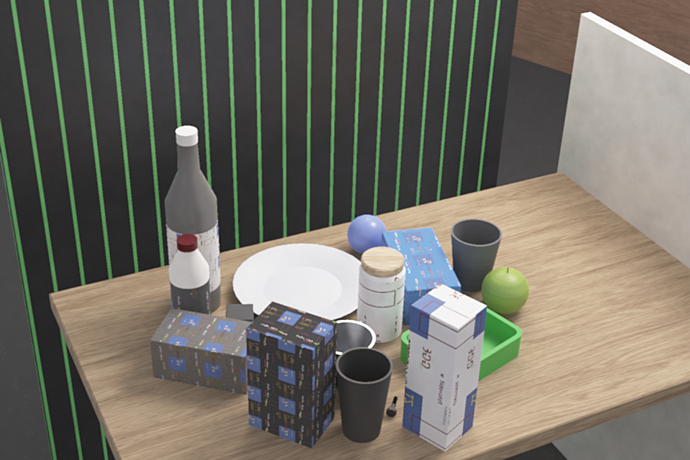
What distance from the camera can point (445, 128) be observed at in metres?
2.165

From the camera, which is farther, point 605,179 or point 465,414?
point 605,179

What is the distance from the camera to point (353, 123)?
205.3 cm

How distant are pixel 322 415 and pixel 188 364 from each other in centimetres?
21.2

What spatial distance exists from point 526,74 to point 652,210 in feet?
7.268

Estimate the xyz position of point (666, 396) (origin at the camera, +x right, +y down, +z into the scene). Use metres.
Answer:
(0.465, 0.241, 1.523)

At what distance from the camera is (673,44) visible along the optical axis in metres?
3.664

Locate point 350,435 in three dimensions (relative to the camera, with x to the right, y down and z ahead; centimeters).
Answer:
(0.7, 27.2, 139.7)

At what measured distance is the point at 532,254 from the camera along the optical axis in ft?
5.889

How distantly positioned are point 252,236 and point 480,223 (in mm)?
551

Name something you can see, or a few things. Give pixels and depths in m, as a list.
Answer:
- plate [300,279]: 1.708 m
- bolt [392,409]: 1.436 m

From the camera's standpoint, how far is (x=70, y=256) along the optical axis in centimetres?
191.8

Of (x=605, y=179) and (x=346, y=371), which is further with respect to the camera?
(x=605, y=179)

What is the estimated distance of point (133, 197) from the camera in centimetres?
191.5

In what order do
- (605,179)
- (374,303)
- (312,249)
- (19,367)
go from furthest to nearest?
(19,367) → (605,179) → (312,249) → (374,303)

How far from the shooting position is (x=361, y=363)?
4.594 feet

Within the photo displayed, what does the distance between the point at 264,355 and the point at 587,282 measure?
0.637 meters

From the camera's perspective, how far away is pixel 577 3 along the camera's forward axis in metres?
3.840
